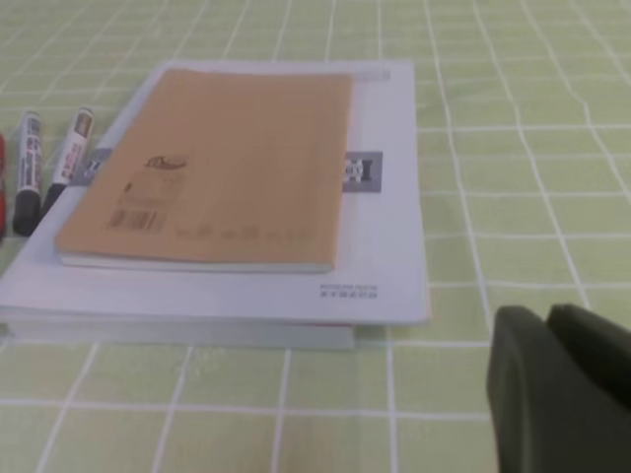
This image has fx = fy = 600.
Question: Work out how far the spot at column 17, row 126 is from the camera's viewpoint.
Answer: about 46.5 cm

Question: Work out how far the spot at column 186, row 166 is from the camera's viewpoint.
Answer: about 35.2 cm

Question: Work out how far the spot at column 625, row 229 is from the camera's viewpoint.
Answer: about 32.4 cm

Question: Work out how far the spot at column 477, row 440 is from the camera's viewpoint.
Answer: about 23.7 cm

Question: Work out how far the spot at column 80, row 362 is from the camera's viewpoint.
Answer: about 28.2 cm

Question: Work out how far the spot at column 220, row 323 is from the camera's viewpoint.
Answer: about 27.5 cm

